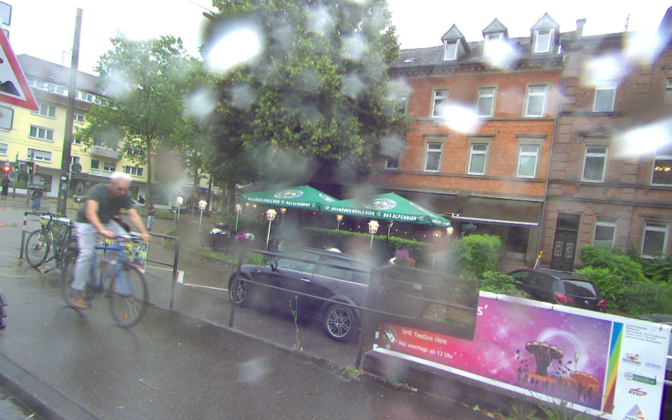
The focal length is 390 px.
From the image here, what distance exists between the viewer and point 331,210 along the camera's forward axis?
47.0ft

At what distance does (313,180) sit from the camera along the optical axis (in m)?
29.9

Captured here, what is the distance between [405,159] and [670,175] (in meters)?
15.9

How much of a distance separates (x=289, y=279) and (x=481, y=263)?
12282 millimetres

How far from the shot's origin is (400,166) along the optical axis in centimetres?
2671

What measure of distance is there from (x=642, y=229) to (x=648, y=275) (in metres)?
2.32

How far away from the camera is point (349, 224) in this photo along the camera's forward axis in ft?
104

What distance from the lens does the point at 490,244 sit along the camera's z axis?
16.9m

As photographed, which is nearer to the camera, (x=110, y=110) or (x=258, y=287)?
(x=258, y=287)

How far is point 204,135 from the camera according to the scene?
74.1 ft

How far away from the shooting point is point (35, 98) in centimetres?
438

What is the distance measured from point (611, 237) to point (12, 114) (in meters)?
25.5

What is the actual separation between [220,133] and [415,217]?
485 inches

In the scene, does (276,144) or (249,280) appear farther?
(276,144)

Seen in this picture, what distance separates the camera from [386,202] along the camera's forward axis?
47.2ft

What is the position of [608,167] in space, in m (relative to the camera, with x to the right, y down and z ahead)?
(14.54, -2.14, 21.03)

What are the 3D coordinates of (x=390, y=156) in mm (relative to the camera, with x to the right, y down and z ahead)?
(3408, -3193, 24473)

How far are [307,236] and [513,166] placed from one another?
12835 mm

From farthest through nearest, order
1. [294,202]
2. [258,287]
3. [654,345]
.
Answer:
[294,202] > [258,287] > [654,345]

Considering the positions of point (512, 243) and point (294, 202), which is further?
point (512, 243)

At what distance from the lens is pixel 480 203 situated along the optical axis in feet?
76.2

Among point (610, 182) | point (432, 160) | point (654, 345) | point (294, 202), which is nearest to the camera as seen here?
point (654, 345)

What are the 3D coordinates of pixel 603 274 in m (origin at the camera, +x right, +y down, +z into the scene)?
(10.26, 2.39, 14.93)
